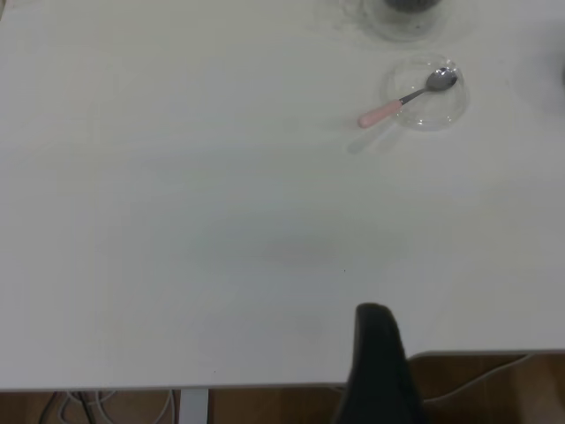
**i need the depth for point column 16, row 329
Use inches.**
The depth is 19 inches.

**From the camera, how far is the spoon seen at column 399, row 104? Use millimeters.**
The spoon seen at column 399, row 104 sits about 570 millimeters away.

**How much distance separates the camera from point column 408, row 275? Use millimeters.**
Looks like 494 millimeters.

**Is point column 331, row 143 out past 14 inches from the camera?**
Yes.

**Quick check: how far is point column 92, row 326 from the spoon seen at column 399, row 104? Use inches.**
Straight line: 15 inches.

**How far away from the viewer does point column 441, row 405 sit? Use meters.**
Approximately 1.10 meters.

